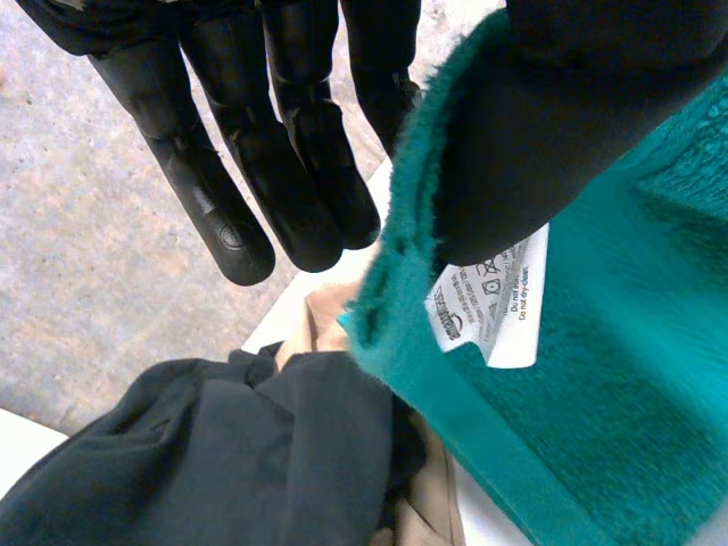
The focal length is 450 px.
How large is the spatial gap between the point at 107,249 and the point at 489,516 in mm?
536

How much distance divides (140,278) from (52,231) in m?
0.111

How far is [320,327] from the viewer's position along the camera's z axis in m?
0.453

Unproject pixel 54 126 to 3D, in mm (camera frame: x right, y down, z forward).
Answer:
(-359, -173, 510)

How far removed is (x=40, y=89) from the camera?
19.63 inches

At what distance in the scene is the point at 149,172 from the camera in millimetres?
558

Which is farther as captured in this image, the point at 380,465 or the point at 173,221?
the point at 173,221

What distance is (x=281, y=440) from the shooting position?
0.241m

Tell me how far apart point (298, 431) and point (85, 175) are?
0.489 metres

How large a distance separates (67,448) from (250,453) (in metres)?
0.106

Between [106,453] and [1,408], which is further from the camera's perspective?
[1,408]

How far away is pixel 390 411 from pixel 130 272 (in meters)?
0.471

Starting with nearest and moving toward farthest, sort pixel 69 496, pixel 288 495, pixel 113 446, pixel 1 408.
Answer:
pixel 288 495 → pixel 69 496 → pixel 113 446 → pixel 1 408

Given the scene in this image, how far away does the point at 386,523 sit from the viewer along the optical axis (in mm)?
235

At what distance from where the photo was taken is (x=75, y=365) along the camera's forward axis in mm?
572

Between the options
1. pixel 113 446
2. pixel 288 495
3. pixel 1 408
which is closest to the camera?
pixel 288 495

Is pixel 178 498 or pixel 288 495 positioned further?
pixel 178 498

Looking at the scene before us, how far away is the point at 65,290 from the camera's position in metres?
0.549

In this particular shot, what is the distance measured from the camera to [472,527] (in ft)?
0.725

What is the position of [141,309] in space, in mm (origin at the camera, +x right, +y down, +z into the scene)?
(-296, 44, 589)

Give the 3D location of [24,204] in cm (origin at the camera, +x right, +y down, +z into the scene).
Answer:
(-39.7, -8.5, 51.5)

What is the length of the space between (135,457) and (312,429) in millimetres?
137

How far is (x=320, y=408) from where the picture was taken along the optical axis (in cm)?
21.5
